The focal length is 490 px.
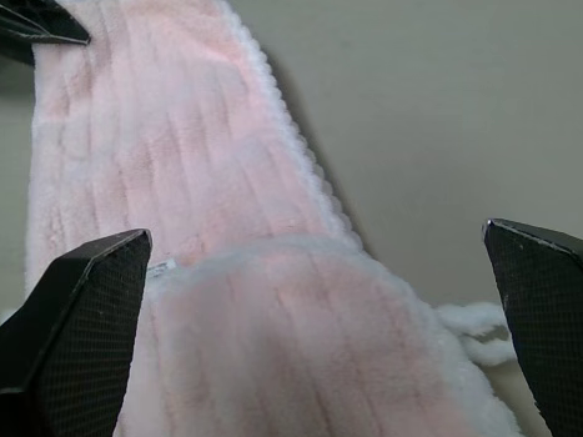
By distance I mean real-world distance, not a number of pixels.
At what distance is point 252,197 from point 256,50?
0.328 feet

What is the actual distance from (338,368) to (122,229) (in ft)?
0.331

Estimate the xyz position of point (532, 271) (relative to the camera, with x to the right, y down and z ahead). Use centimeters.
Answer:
(4.2, 0.9, 8.7)

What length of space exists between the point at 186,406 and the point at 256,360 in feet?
0.070

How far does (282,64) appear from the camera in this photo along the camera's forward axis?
0.860 feet

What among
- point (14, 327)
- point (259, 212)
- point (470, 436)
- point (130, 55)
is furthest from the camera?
point (130, 55)

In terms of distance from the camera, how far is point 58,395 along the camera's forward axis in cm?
6.1

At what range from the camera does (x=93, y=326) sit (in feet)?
0.235

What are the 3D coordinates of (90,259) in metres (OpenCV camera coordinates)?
(-0.031, 0.006, 0.076)

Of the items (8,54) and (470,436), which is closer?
(470,436)

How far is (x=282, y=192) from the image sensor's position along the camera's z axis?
187 millimetres

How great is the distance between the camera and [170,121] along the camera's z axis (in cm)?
22.1

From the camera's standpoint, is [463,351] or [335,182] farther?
[335,182]

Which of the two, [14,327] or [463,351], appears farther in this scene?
[463,351]

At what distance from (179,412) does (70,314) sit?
7.1 centimetres

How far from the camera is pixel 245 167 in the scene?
0.651 ft

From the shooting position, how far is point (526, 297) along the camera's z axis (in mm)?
89

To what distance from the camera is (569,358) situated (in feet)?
0.249

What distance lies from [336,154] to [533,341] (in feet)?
0.448

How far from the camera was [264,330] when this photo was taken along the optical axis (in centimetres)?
13.3

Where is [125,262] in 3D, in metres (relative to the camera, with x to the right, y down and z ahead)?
(-0.030, 0.008, 0.088)

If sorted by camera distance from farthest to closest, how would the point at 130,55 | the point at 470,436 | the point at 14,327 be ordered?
the point at 130,55 → the point at 470,436 → the point at 14,327

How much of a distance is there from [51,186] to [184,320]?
4.12 inches
